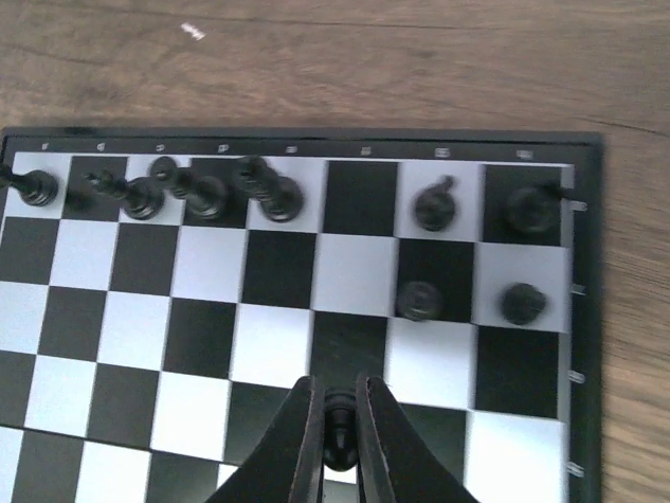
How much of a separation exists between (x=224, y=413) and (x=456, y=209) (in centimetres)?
12.4

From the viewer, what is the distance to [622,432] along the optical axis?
158 mm

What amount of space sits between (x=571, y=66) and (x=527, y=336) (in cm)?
12.1

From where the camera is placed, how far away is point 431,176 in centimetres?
16.7

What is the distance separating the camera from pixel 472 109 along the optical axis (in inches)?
7.30

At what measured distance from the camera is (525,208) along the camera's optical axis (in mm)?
157

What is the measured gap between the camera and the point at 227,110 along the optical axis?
206 millimetres

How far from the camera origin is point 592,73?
0.18 meters

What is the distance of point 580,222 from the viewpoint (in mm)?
156

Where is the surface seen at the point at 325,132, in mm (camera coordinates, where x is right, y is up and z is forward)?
(-4, 51, 179)

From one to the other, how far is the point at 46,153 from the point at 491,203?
0.689 feet

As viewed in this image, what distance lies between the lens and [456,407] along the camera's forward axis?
153 mm

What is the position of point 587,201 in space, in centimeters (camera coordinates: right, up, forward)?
(9.6, 1.9, 15.6)

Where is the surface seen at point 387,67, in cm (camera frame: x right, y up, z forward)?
(2.5, 8.7, 19.5)

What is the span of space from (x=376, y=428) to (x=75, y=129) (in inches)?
8.20

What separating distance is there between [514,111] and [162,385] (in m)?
0.19

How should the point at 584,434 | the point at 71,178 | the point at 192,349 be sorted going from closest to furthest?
1. the point at 584,434
2. the point at 192,349
3. the point at 71,178

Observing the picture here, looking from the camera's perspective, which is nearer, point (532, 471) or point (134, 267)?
point (532, 471)

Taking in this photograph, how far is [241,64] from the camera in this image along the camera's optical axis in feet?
0.69

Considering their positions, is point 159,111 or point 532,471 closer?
point 532,471

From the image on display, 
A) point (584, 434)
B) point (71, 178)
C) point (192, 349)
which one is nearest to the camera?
point (584, 434)

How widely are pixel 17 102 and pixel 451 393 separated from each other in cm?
27.2

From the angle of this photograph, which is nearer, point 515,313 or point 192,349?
point 515,313
